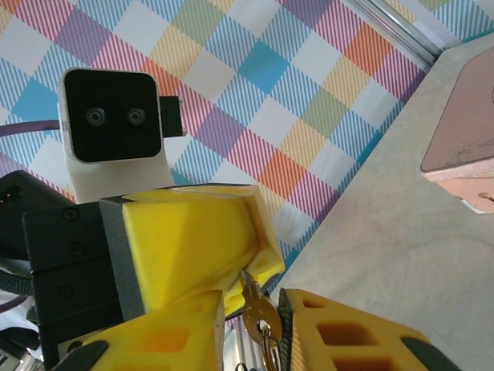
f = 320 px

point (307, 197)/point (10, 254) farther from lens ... Point (307, 197)
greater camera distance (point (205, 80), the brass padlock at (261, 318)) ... Point (205, 80)
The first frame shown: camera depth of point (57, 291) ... 0.123 meters
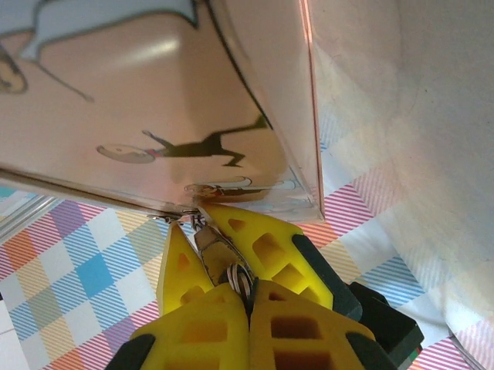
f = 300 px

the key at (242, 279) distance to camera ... 0.091 meters
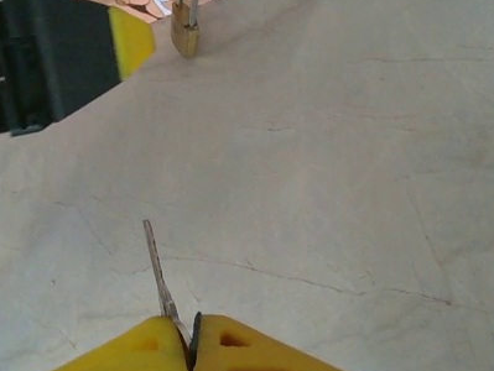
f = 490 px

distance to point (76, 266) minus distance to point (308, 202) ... 0.083 meters
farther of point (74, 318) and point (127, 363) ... Point (74, 318)
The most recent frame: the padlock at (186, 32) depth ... 0.319 meters
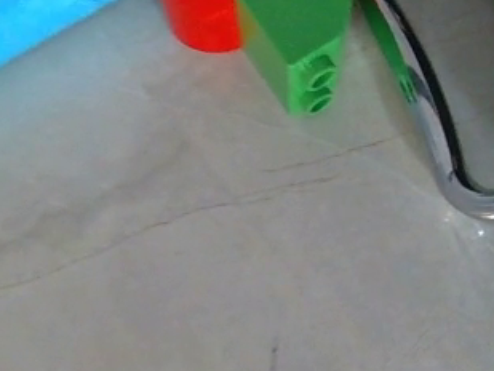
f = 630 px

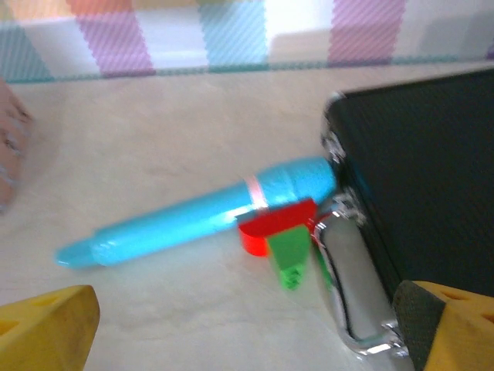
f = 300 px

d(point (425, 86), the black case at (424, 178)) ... 0.109 meters
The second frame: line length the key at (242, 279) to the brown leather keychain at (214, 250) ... 0.017 meters
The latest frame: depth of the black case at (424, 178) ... 0.201 meters
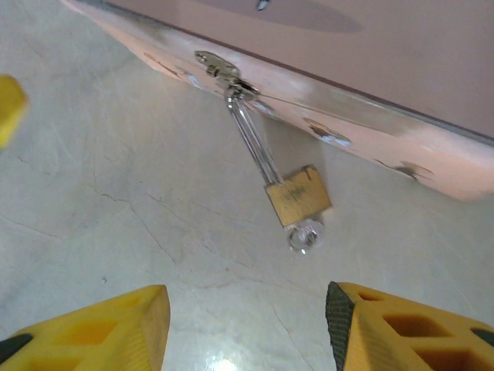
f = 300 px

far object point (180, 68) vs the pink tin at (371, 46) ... Point (180, 68)
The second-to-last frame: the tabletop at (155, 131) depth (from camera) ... 0.363 meters
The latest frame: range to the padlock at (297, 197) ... 0.163 meters
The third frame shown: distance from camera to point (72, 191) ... 0.373 meters
